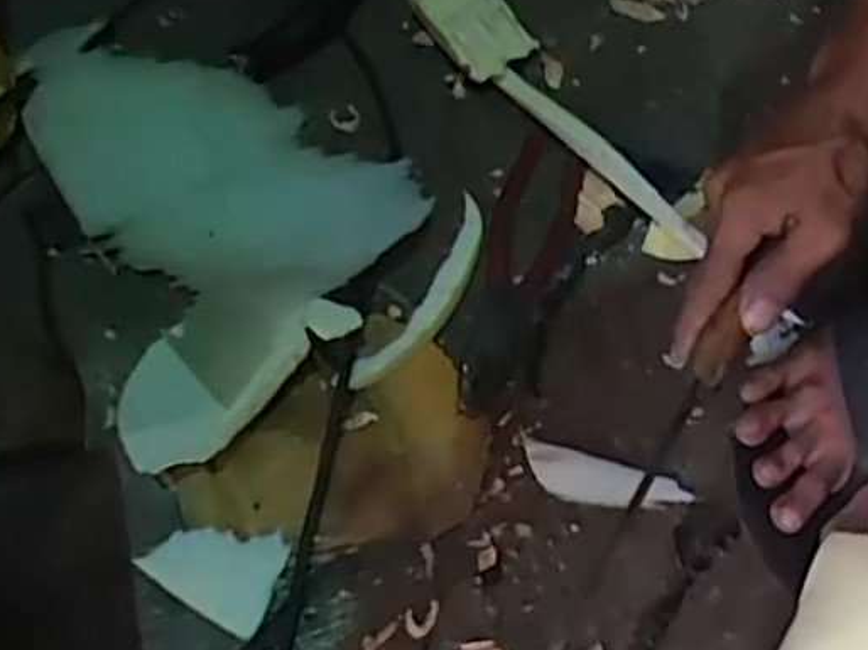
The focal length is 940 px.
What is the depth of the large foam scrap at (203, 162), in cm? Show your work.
Edges: (22, 57), (432, 212)
Physical size across the line of sight: about 27.0 cm
Size in pixels = sqrt((432 - 22)^2 + (212 - 57)^2) = 438 px
Depth = focal length * physical size / size in pixels = 940 * 27.0 / 438 = 57.9 cm
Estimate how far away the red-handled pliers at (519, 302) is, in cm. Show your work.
Edges: (568, 156), (472, 415)
Physical size across the line of sight: about 17.3 cm
Size in pixels = sqrt((568 - 472)^2 + (415 - 156)^2) = 276 px
Depth = focal length * physical size / size in pixels = 940 * 17.3 / 276 = 58.9 cm
